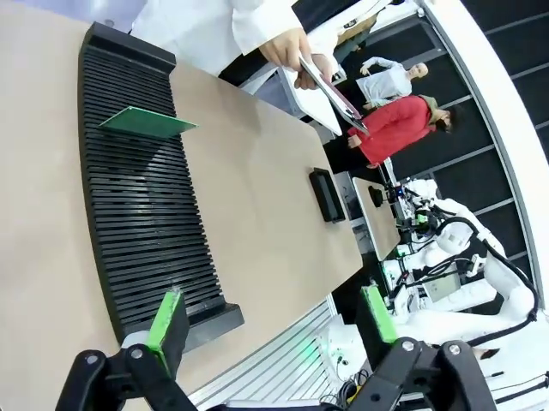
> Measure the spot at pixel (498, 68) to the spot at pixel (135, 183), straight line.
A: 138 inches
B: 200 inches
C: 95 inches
B
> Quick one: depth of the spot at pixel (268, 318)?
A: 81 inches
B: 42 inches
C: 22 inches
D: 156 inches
C
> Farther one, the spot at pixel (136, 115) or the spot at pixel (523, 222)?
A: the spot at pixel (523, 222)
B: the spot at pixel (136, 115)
A
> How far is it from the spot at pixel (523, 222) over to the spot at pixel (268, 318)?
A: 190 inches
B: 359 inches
A
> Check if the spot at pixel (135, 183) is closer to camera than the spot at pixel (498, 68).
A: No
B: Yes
B
